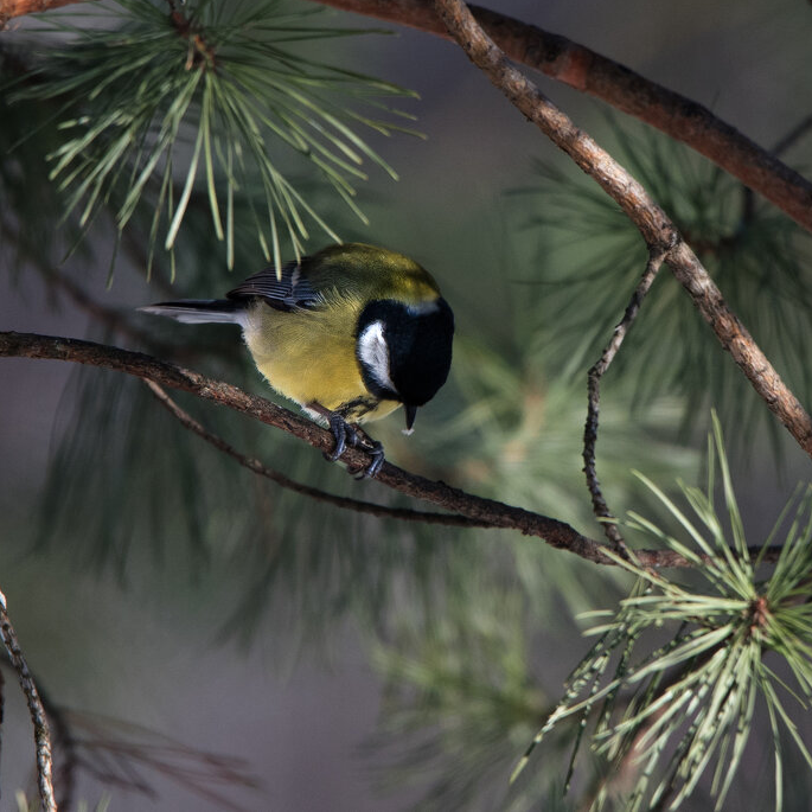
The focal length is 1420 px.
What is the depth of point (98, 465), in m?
0.587
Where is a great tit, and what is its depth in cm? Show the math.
Location: (340, 337)
Opposite edges: (144, 308), (448, 365)
Apparent size = √((448 − 144)² + (365 − 308)²) = 309 px
Physical size ≈ 11.8 cm
Distance from the camera = focal length × physical size / apparent size = 1420 × 11.8 / 309 = 54.2 cm
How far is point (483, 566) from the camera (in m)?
0.622
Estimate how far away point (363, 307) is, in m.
0.542
